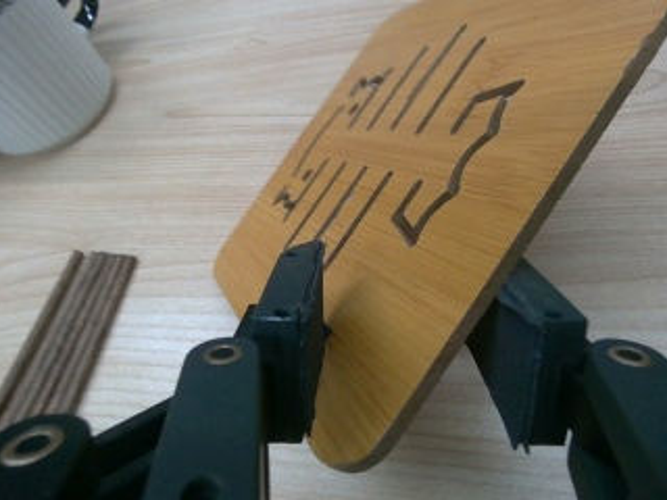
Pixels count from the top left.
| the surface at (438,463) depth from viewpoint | 14 centimeters |
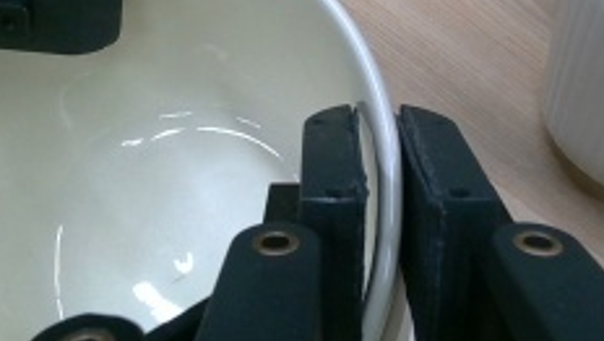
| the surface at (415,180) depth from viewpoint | 8 centimeters |
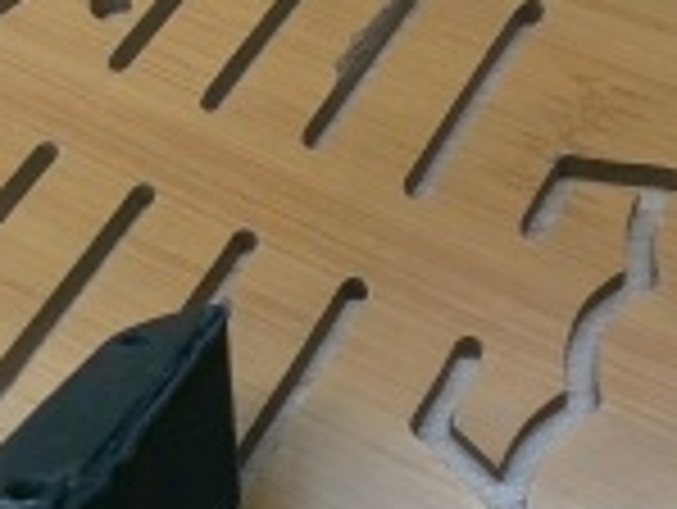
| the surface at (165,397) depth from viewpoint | 8 centimeters |
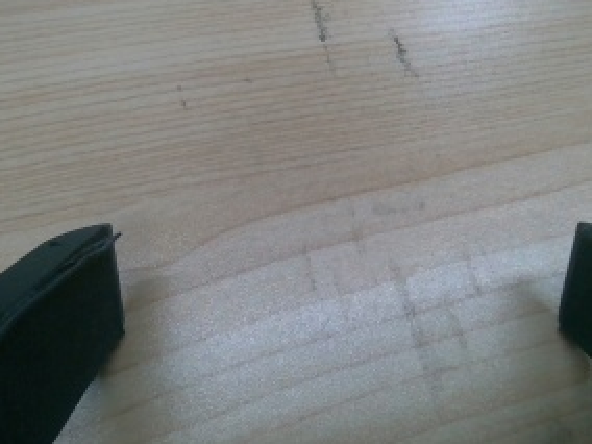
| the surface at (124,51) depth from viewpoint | 13 centimeters |
